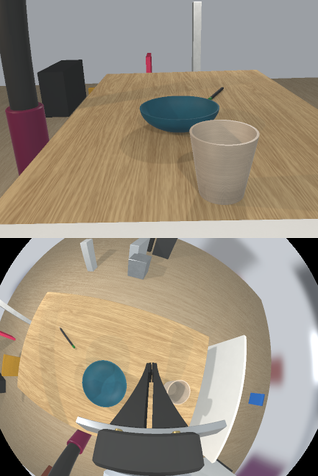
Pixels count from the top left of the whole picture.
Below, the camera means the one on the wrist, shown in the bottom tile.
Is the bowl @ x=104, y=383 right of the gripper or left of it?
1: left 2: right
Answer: 1
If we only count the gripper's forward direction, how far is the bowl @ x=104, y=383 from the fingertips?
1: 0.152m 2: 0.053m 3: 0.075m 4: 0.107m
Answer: 1
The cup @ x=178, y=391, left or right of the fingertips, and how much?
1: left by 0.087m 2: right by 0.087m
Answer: 2
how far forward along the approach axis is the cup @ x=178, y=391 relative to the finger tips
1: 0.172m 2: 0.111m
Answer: 1
